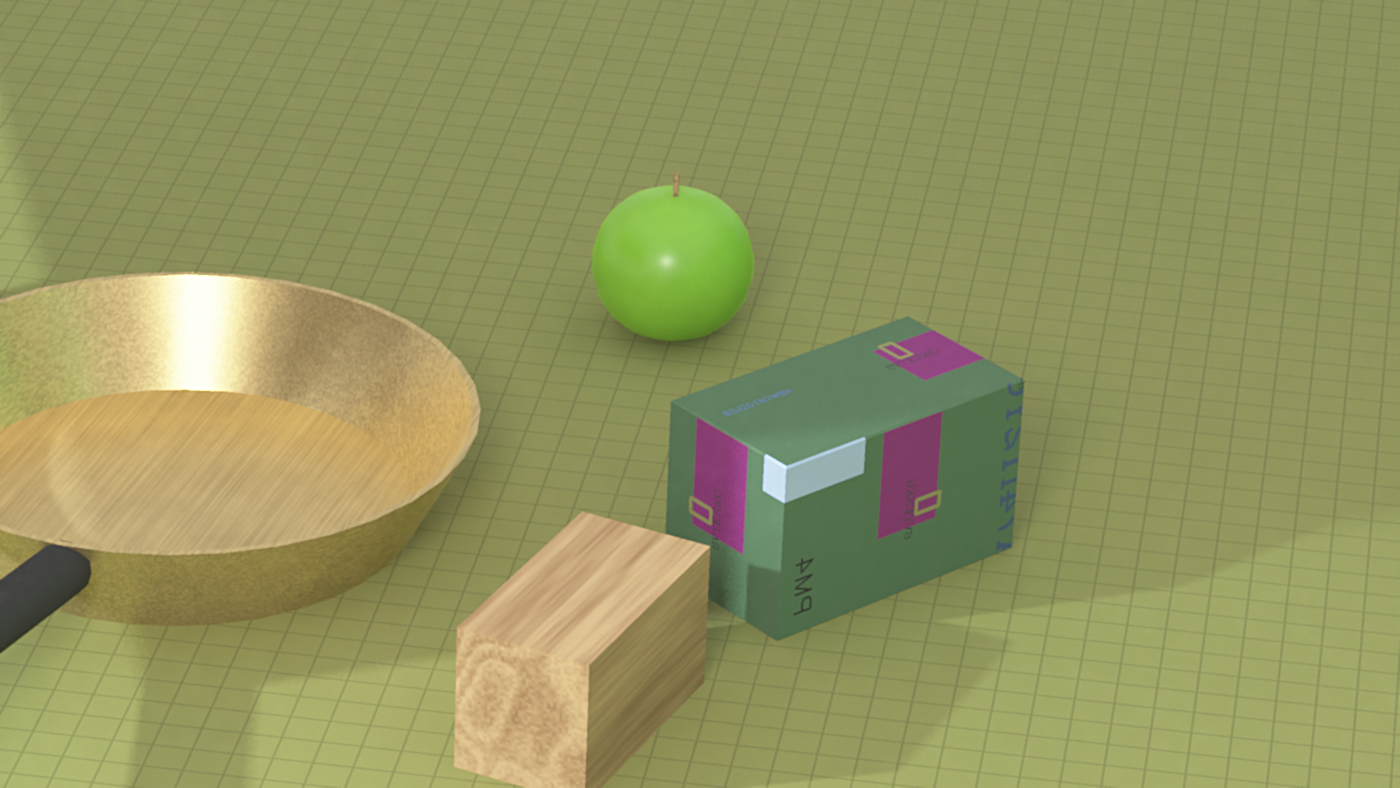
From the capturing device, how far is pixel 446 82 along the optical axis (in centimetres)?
251.1

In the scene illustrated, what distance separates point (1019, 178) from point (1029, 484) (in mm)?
294

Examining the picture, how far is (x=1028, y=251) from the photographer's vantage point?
237.4 cm

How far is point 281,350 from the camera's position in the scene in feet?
7.267

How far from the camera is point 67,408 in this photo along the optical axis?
2.199m

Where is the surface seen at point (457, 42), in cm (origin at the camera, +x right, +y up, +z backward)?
(-11.6, 16.8, -255.3)

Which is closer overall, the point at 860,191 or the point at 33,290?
the point at 33,290

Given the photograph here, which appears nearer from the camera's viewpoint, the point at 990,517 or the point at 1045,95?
the point at 990,517

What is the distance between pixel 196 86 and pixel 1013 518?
552 mm

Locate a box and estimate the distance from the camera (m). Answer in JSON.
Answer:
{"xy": [845, 474], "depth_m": 2.049}

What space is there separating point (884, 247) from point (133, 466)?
0.390 metres

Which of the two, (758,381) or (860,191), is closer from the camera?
(758,381)

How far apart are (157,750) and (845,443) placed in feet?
0.949

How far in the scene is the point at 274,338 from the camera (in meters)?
2.216

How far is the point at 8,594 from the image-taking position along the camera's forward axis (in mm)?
1961

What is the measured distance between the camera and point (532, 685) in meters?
1.938

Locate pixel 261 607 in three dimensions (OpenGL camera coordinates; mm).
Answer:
(-169, -82, -2055)

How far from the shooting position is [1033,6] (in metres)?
2.618
